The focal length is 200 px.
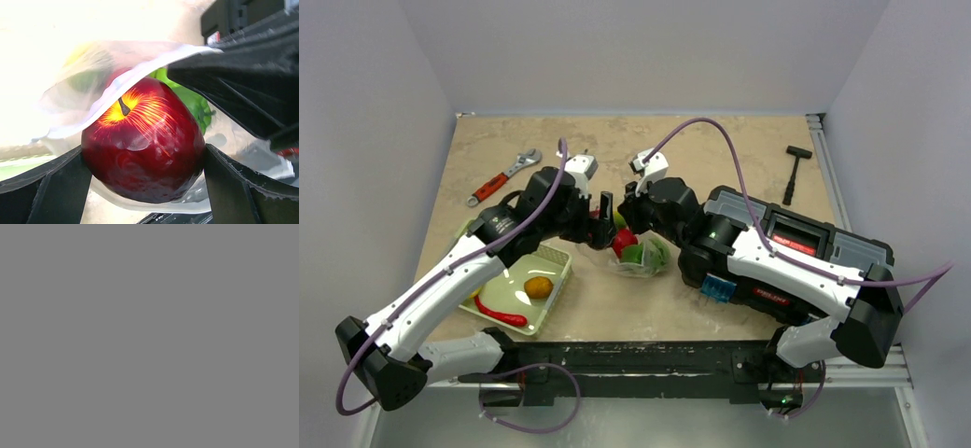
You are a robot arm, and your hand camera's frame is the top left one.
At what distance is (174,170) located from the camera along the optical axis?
0.355 ft

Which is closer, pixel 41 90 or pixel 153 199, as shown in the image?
pixel 153 199

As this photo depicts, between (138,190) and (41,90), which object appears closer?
(138,190)

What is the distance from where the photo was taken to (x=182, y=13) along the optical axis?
39.8cm

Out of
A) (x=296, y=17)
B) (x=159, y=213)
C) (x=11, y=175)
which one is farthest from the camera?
(x=159, y=213)

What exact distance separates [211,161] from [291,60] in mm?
68

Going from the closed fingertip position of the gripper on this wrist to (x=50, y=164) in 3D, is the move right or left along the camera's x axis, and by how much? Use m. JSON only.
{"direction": "left", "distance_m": 0.048}

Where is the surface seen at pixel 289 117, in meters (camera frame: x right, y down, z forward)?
(0.076, 0.003, 0.105)

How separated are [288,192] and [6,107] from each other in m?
0.370

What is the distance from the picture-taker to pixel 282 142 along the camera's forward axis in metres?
0.113

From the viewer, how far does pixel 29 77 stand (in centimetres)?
32.7

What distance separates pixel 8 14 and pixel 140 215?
40.1 cm

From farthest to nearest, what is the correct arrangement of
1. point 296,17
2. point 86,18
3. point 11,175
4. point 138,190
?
point 86,18 > point 11,175 > point 138,190 > point 296,17

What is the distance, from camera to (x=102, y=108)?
11.4cm

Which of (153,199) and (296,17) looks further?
(153,199)

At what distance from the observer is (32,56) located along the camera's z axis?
328mm

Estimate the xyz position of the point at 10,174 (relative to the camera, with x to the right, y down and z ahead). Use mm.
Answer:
(-213, 96, 316)

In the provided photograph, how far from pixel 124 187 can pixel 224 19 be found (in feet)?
0.976

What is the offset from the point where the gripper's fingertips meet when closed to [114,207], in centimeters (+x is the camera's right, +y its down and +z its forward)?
(-6.2, 14.7, 21.3)

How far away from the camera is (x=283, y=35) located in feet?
0.288

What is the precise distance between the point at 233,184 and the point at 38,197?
0.078 meters

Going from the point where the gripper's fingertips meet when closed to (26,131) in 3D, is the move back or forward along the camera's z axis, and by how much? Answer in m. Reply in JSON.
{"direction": "forward", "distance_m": 0.177}

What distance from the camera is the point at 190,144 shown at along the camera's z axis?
0.370 ft

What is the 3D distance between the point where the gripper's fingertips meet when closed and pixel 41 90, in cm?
25.8

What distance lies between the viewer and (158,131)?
0.106m

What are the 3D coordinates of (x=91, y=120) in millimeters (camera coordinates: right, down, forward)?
(-33, 5, 116)

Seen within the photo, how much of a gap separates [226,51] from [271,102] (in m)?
0.038
